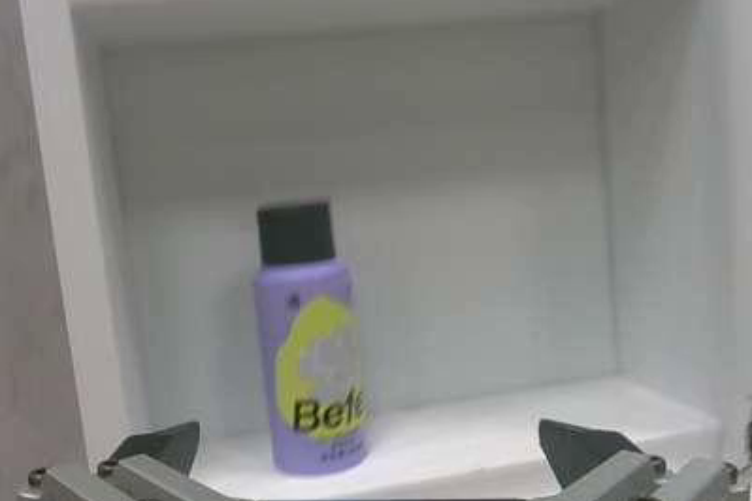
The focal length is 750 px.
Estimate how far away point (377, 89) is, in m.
0.39
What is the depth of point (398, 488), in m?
0.32
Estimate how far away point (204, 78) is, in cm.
37.7
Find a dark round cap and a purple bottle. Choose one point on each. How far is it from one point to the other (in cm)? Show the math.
Dark round cap: at (294, 228), depth ≈ 33.1 cm
Purple bottle: at (302, 285), depth ≈ 33.0 cm
Difference in the image plane ≈ 2.5 cm
Depth difference = 33.1 − 33.0 = 0.1 cm
Straight-line distance = √(difference in the image plane² + depth difference²) = √(2.5² + 0.1²) = 2.5 cm
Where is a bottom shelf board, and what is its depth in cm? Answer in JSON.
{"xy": [466, 449], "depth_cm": 35.2}
